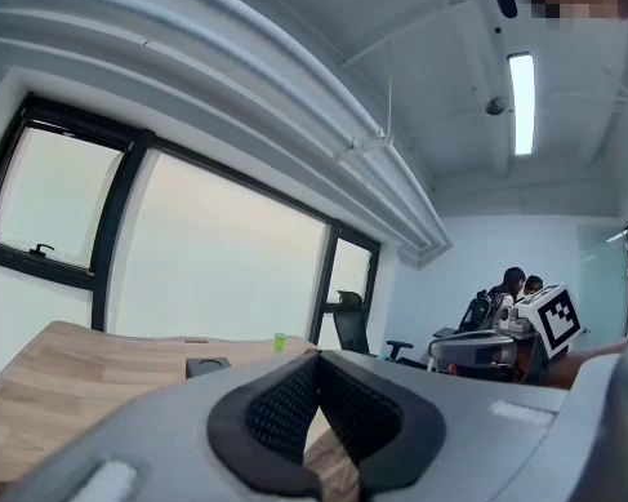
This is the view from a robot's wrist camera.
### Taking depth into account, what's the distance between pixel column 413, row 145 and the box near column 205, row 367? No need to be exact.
roughly 3.3 metres

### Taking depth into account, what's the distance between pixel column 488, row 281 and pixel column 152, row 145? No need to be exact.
roughly 3.9 metres

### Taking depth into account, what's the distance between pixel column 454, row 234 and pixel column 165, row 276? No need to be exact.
roughly 3.6 metres

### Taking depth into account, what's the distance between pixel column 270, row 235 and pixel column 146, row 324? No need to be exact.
roughly 1.1 metres

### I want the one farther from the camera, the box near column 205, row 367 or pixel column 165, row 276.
Looks like pixel column 165, row 276.

